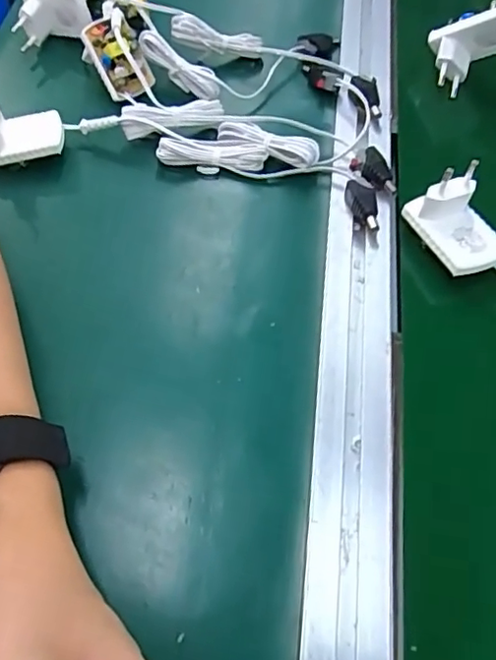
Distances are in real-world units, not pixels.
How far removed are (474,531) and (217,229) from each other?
29.9cm

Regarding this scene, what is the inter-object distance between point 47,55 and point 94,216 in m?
0.201

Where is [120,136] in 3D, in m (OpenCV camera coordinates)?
(-0.095, -0.144, 0.403)

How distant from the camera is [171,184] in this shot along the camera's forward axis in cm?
40.6

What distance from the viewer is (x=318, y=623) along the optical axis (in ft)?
0.924

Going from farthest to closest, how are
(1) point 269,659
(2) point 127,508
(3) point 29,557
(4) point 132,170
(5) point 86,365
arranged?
(4) point 132,170
(5) point 86,365
(2) point 127,508
(1) point 269,659
(3) point 29,557

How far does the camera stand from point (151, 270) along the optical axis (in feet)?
1.181

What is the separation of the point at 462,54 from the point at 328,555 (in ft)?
1.208

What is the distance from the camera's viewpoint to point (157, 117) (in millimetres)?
400

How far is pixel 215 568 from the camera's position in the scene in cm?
29.0

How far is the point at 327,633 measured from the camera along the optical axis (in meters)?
0.281

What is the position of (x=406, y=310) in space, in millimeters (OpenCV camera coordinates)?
(105, -15, 403)

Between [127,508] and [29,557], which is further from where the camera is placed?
[127,508]

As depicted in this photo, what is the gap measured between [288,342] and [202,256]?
0.079 metres

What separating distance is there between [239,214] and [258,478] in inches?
6.89

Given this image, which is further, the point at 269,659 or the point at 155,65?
the point at 155,65

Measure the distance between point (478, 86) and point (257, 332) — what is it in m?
0.304

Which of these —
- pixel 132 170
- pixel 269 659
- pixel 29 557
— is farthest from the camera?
pixel 132 170

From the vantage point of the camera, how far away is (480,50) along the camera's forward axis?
447 mm

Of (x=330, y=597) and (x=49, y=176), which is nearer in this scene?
(x=330, y=597)

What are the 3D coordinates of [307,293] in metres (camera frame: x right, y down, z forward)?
(0.034, -0.024, 0.356)

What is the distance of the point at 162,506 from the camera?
302mm

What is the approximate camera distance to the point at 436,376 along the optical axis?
1.432 ft
